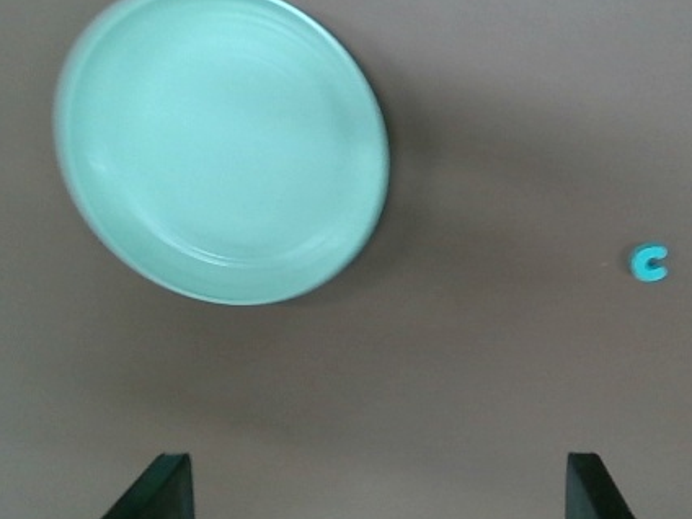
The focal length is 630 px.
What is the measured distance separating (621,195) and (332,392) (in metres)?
0.246

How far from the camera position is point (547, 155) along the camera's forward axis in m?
0.381

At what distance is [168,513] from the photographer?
5.71 inches

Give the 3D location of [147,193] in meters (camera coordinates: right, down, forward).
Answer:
(-0.127, -0.043, 0.423)

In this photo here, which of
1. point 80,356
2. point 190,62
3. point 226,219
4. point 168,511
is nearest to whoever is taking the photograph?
point 168,511

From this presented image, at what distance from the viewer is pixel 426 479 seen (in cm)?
48.9

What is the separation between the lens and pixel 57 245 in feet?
1.497

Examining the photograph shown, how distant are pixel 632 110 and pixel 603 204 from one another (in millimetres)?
62

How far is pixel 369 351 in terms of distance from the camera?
0.453 metres

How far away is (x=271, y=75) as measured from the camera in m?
0.384

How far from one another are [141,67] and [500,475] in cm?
38.0

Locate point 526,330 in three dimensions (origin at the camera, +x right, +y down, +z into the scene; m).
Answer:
(0.125, 0.049, 0.430)

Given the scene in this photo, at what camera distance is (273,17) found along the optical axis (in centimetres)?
36.3

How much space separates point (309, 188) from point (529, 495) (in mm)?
291

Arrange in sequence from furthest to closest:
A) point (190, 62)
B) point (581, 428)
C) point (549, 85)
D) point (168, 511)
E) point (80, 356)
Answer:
point (80, 356) → point (581, 428) → point (190, 62) → point (549, 85) → point (168, 511)

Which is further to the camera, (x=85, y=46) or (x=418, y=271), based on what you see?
(x=418, y=271)

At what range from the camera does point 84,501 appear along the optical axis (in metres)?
0.545

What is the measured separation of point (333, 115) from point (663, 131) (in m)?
0.203

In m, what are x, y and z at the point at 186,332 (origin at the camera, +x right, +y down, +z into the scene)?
(-0.112, 0.051, 0.469)

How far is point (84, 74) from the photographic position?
1.261 ft

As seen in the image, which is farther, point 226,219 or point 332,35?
point 226,219

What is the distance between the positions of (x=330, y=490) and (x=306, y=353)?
123 millimetres

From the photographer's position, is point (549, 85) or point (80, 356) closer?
point (549, 85)
